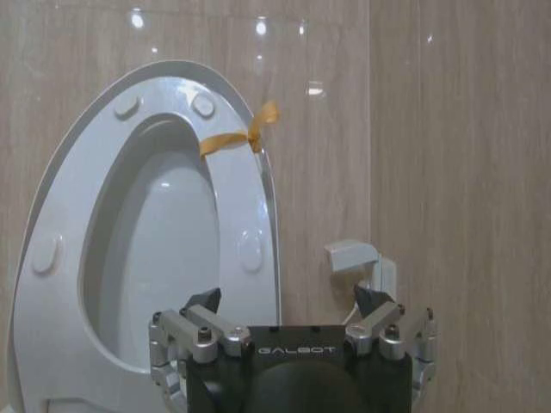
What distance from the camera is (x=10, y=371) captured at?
1.165ft

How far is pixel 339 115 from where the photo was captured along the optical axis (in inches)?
30.76

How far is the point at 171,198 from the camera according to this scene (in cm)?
49.6

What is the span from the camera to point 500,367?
38.9 centimetres

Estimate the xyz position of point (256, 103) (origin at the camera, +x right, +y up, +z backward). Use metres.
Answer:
(-0.061, 0.219, -0.770)

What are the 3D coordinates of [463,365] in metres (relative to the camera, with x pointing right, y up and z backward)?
(0.312, -0.198, -0.461)

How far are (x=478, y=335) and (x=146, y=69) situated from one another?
670 mm

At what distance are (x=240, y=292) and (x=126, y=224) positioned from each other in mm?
231

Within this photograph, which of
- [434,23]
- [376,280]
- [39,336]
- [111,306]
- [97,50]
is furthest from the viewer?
[97,50]

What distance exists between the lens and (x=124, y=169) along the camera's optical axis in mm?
456

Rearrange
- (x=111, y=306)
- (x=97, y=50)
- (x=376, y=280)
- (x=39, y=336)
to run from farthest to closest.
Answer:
1. (x=97, y=50)
2. (x=376, y=280)
3. (x=111, y=306)
4. (x=39, y=336)

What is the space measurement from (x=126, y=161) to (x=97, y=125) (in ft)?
0.212

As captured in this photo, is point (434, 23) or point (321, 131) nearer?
point (434, 23)

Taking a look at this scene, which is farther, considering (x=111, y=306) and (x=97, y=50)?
(x=97, y=50)

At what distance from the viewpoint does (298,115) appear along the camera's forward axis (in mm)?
777

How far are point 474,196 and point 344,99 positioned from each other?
16.87 inches

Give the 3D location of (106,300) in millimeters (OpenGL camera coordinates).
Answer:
(-273, -110, -435)

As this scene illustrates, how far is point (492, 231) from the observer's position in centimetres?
40.7

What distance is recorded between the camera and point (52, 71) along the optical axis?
2.441 feet

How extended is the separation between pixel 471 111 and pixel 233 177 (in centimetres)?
39.4

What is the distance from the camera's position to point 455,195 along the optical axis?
48.4cm

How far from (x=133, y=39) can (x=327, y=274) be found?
721mm

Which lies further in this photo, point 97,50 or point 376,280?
point 97,50
